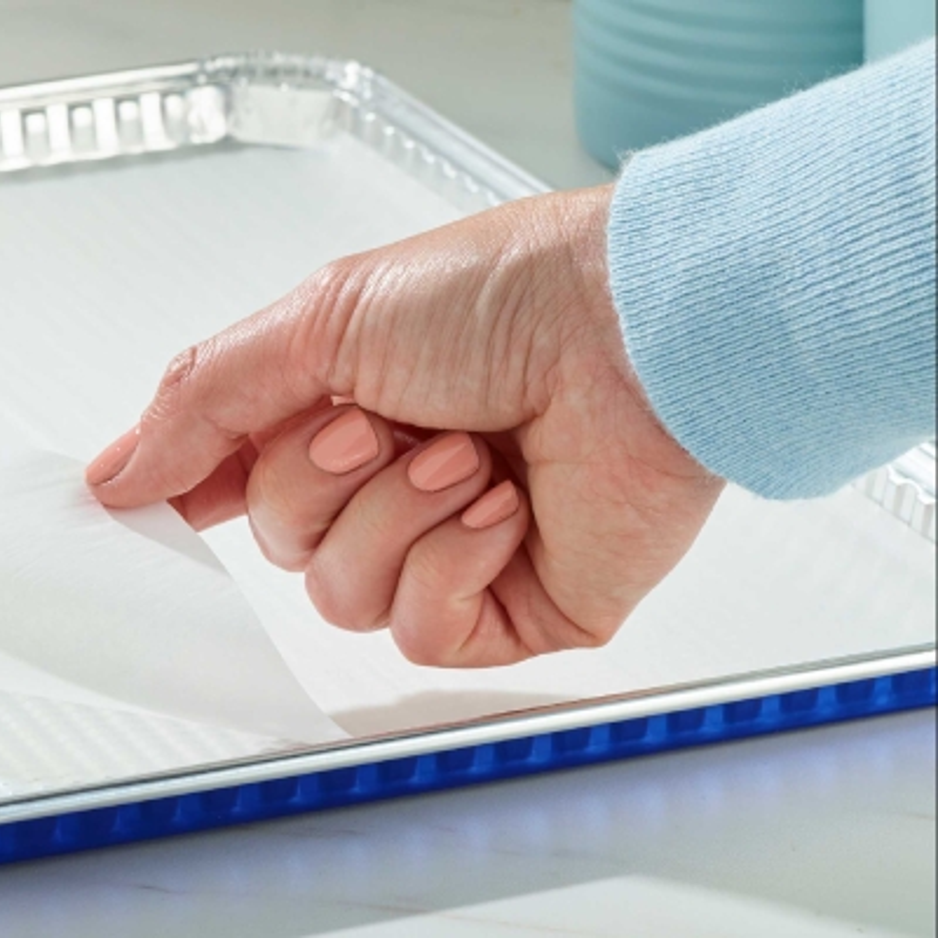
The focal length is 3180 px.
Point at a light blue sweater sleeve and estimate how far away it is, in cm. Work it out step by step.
Pixel: (791, 280)
Endpoints: (749, 486), (838, 78)
Size in pixels = sqrt((838 - 749)^2 + (486 - 78)^2) = 418 px
Actual size ≈ 8.2 cm
Distance = focal length * actual size / size in pixels = 3180 * 8.2 / 418 = 62.4 cm
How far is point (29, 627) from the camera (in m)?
0.698
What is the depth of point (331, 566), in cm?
72.2
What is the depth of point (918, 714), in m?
0.722
